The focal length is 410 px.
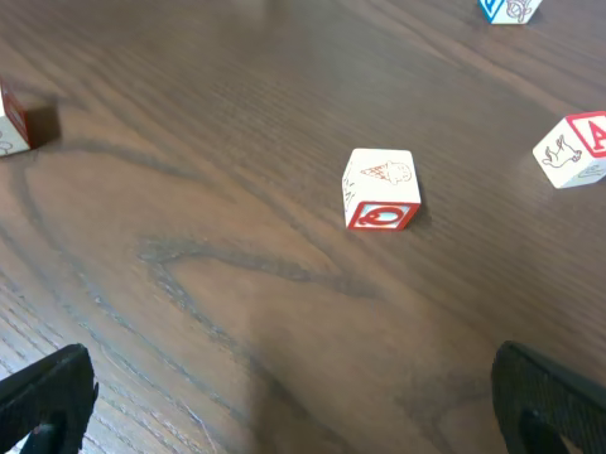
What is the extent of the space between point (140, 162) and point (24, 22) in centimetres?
13.9

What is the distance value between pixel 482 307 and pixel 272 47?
204 mm

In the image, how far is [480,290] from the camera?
207 millimetres

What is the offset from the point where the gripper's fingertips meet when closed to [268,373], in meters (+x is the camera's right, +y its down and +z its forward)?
(-0.011, 0.029, 0.081)

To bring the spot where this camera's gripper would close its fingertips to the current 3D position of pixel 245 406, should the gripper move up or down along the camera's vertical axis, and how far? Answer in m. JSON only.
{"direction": "down", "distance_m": 0.040}

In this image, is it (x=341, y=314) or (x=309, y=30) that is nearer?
(x=341, y=314)

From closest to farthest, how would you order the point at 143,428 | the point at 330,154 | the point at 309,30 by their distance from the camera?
the point at 143,428 → the point at 330,154 → the point at 309,30

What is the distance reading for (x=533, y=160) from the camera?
251 millimetres

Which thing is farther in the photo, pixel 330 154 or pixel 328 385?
pixel 330 154

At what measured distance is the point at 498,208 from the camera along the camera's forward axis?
23.1 cm

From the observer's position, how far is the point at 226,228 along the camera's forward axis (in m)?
0.204

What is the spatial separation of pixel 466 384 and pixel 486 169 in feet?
0.408

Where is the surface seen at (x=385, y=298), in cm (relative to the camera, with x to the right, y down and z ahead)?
(3.9, 3.4, 19.8)

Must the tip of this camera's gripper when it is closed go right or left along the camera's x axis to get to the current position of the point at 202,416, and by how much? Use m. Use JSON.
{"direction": "left", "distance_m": 0.037}

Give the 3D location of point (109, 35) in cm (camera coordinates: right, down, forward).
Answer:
(-12.5, -12.4, 25.7)

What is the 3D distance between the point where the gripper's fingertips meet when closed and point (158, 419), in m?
0.096

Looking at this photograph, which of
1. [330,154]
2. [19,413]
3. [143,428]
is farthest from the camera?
[330,154]

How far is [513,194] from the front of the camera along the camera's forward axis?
0.237m

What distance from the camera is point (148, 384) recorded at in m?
0.168

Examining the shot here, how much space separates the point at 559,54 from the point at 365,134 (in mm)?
176

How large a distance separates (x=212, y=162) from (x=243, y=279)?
70mm

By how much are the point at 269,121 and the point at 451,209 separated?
4.50 inches

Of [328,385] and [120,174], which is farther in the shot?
[120,174]

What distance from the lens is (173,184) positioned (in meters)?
0.212

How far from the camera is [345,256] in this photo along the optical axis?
0.674ft

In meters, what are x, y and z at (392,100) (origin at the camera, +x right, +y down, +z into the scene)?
(0.056, -0.080, 0.260)

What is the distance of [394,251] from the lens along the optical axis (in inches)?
8.29
